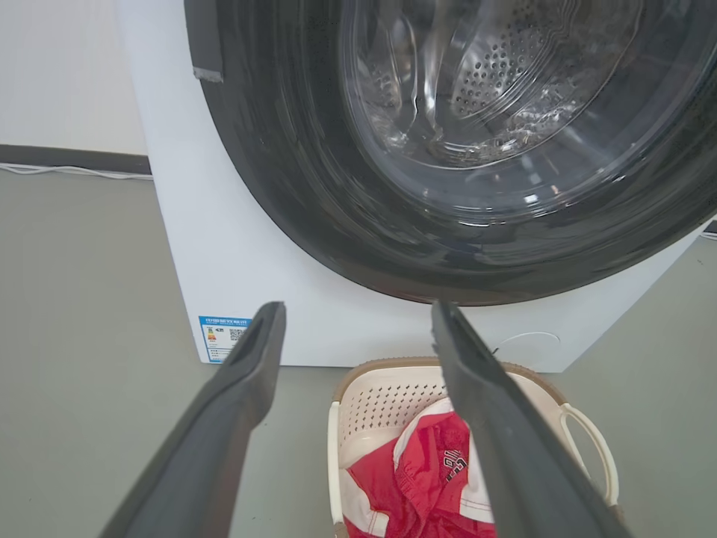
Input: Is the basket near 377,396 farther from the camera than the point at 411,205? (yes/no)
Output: yes
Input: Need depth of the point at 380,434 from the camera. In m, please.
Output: About 0.504 m from the camera.
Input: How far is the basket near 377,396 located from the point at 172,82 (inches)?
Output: Close to 15.8 in.
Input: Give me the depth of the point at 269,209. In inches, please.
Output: Roughly 14.6 in.
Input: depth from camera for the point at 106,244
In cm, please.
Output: Around 71.6 cm.
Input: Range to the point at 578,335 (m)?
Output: Roughly 0.574 m.
